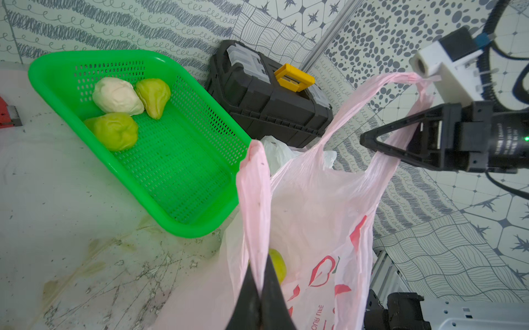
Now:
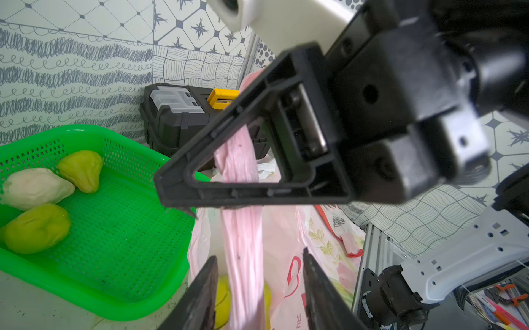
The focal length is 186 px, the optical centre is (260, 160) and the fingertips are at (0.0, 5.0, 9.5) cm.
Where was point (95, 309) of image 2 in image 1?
[150, 209]
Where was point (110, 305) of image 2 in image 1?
[161, 212]
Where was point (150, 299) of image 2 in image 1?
[185, 226]
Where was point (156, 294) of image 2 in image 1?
[190, 227]
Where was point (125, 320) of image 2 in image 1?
[167, 231]
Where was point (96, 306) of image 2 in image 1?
[151, 208]
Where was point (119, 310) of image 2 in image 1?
[166, 220]
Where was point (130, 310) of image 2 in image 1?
[172, 225]
